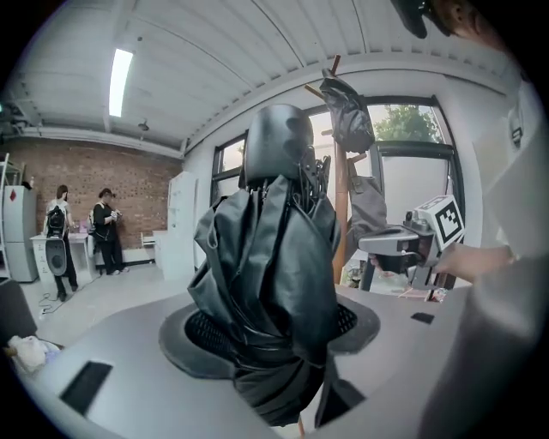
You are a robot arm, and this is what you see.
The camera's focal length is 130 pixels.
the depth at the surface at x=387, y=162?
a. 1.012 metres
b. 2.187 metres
a
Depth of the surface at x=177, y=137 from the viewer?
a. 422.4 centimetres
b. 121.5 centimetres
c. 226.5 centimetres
c
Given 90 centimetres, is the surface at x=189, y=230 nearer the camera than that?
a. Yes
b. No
b
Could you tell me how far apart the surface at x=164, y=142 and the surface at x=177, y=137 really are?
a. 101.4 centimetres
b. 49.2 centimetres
b
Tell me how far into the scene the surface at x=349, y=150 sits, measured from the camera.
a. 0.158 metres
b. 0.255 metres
b
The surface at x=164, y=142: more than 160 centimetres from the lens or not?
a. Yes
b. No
a
